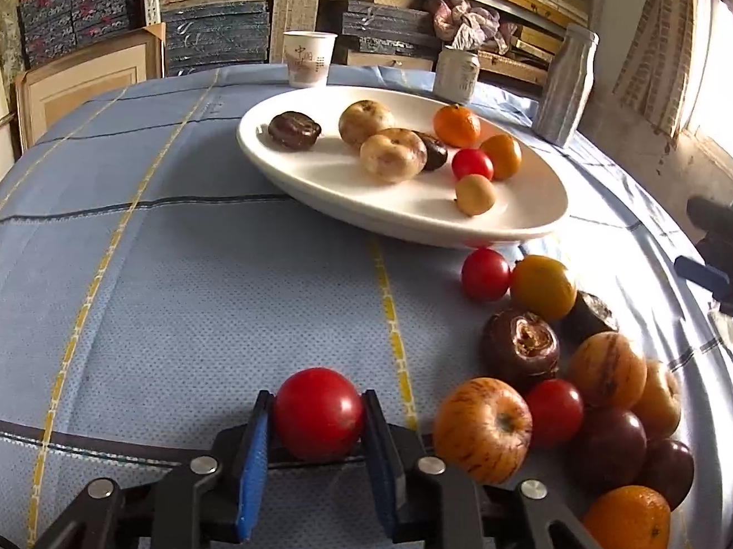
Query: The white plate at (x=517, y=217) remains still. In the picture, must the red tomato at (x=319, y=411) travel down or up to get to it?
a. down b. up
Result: b
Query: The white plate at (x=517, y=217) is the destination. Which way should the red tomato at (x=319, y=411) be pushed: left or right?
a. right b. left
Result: a
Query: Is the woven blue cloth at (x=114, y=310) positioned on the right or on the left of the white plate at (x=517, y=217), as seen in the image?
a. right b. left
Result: b
